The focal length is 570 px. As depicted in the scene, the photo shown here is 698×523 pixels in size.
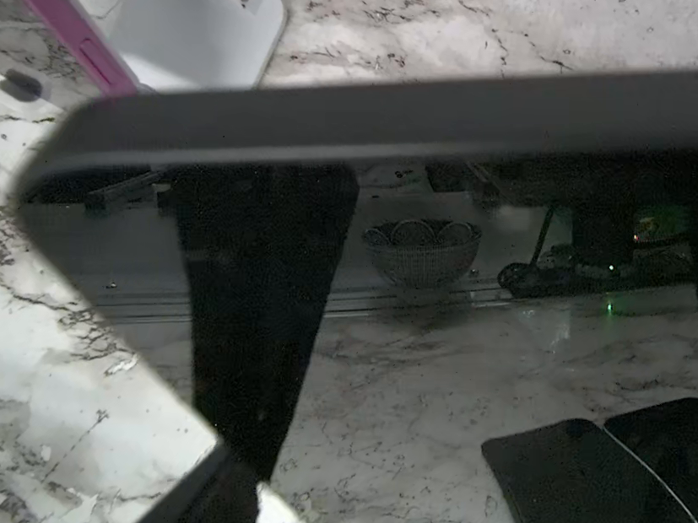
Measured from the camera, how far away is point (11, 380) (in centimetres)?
27.8

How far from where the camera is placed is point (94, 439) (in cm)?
26.7

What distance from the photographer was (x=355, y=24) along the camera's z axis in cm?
23.1

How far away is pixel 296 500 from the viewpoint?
0.382 feet

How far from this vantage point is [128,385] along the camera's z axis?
26.3 centimetres

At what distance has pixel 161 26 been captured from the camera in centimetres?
24.6

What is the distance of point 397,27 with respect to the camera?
0.740ft

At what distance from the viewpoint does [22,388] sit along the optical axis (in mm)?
277

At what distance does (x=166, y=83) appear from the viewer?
0.248m
